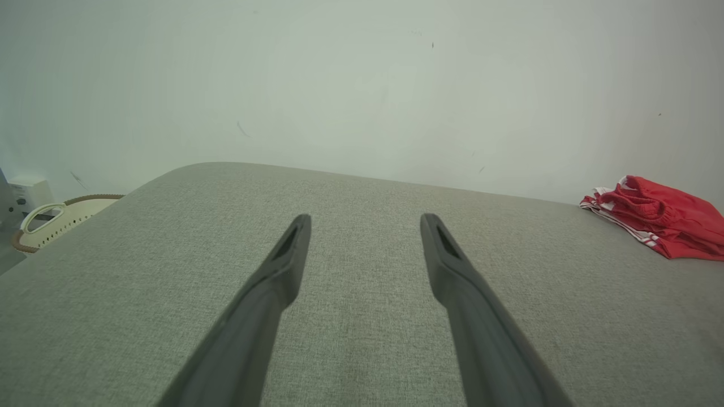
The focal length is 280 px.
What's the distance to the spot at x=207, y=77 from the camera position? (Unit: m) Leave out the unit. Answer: 0.541
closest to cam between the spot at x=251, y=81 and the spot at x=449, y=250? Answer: spot at x=449, y=250
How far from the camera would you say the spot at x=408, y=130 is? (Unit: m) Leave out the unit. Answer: 0.583
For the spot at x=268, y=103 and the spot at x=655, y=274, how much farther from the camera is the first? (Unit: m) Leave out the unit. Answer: 0.259
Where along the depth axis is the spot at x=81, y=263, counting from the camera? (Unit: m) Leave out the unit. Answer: 0.232
